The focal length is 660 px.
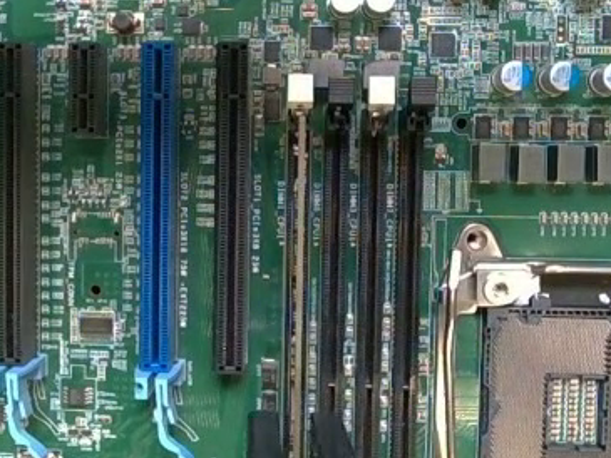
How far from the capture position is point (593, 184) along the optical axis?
0.19 metres

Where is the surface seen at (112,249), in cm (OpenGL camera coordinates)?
(-5.6, -0.6, -18.8)

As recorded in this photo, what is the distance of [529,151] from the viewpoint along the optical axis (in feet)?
0.60

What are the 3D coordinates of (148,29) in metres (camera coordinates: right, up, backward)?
(-0.045, 0.057, -0.182)

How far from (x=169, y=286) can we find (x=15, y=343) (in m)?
0.05

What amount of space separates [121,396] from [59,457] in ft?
0.09

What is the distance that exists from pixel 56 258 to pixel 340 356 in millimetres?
87

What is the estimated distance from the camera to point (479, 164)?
18.4cm

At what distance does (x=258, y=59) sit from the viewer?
18.4cm

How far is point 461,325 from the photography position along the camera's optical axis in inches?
7.56

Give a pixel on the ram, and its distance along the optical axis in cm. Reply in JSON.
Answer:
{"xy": [298, 279], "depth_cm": 18.6}

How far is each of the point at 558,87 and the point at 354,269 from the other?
7.4 cm

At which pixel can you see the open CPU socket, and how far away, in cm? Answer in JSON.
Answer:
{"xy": [583, 396], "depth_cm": 19.5}

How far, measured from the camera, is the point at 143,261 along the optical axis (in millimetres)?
182

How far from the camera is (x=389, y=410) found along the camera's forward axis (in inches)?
7.61

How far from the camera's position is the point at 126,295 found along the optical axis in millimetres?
189
